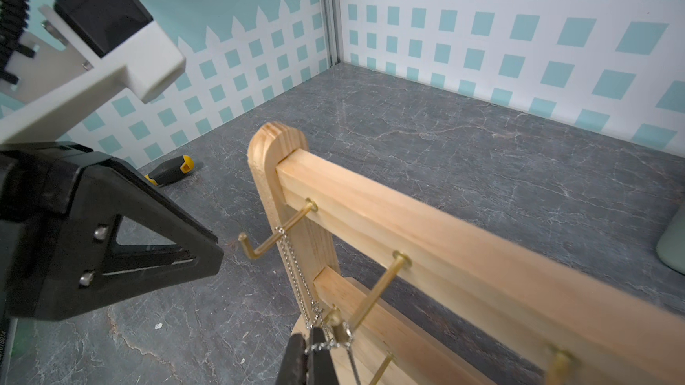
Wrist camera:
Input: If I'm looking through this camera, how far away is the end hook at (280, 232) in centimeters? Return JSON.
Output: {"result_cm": 10.1}
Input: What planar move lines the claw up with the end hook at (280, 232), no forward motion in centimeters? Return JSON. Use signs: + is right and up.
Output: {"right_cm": -1.0, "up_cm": 3.4}
